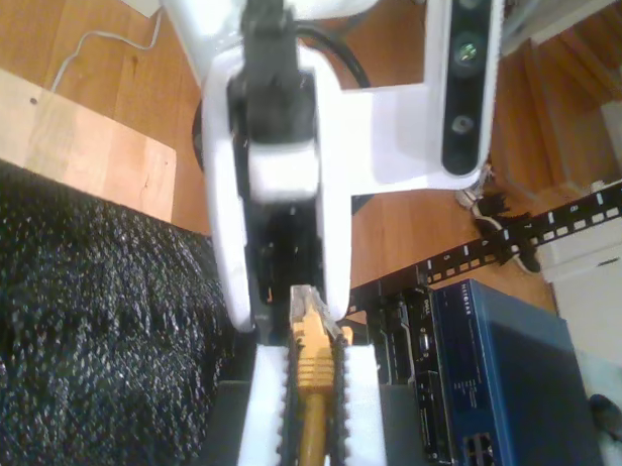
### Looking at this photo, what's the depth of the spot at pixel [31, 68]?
The scene depth at the spot at pixel [31, 68] is 153.6 centimeters.

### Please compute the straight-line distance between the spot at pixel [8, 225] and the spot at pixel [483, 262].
A straight line from the spot at pixel [8, 225] to the spot at pixel [483, 262] would be 41.6 centimeters long.

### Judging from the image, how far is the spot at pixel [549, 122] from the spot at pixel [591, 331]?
The estimated distance from the spot at pixel [591, 331] to the spot at pixel [549, 122] is 115.2 centimeters.

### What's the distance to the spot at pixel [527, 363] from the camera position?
The estimated depth of the spot at pixel [527, 363] from the camera is 59.4 centimeters.

